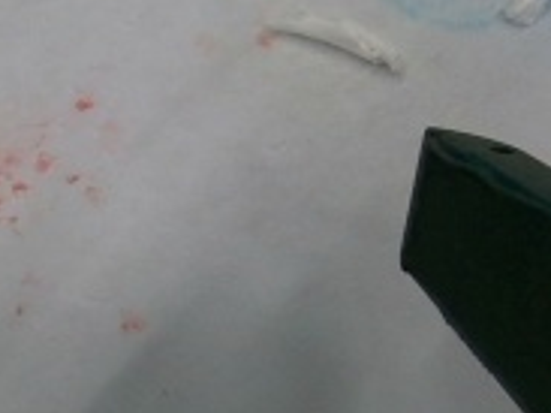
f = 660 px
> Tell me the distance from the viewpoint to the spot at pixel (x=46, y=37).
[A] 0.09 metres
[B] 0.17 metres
B
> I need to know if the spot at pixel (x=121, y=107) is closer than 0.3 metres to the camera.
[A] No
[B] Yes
B
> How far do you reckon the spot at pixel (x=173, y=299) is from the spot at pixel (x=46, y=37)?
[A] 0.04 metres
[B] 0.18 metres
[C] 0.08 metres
C
